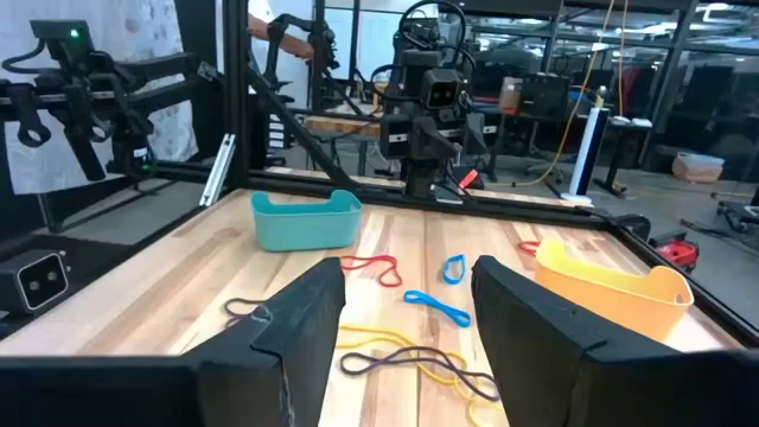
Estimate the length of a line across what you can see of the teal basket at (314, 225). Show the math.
Physical size ≈ 14.1 cm
Edge pixels: (256, 222), (360, 219)
Apparent size = √((360 - 256)² + (222 - 219)²) = 104 px
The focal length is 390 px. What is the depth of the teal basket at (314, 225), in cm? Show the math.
Depth = focal length × physical size / apparent size = 390 × 14.1 / 104 = 52.9 cm
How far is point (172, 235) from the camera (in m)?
0.551
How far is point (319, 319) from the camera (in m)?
0.078
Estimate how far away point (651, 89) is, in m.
4.123
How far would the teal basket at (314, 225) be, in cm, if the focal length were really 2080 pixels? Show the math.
Depth = focal length × physical size / apparent size = 2080 × 14.1 / 104 = 282.0 cm
